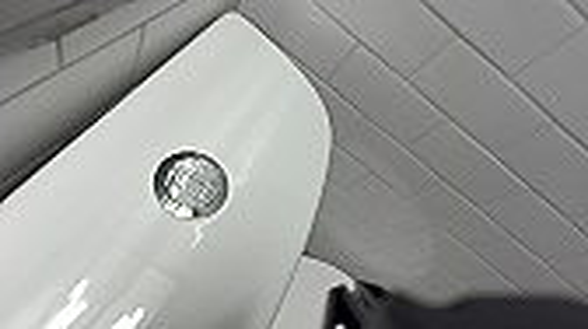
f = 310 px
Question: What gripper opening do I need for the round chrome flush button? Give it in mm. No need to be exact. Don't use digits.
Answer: Fifty-three millimetres

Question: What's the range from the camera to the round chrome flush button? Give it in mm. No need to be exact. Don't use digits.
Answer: Two hundred forty-seven millimetres

